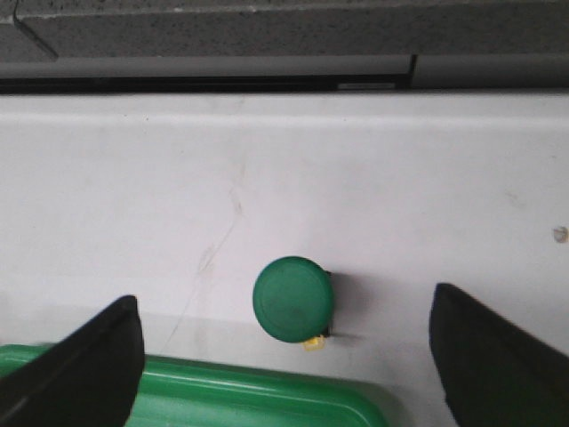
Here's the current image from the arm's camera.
Measured across, the green button comes to 0.036m.
The picture puts the green button at a depth of 0.199m.
